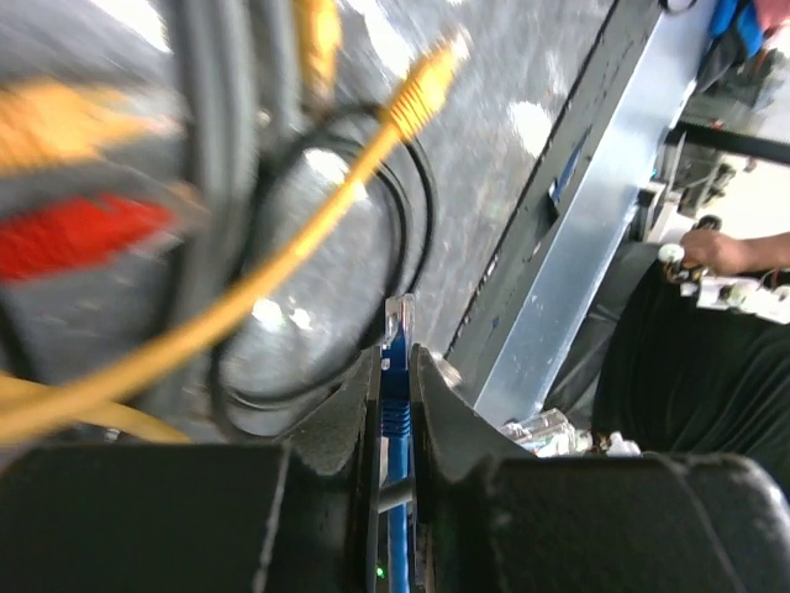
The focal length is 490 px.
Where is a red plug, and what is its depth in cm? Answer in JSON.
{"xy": [75, 234], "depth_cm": 9.6}
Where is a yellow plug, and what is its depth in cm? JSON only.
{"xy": [319, 27], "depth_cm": 12.8}
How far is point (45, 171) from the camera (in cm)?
9.6
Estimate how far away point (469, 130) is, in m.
0.24
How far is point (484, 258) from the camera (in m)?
0.33
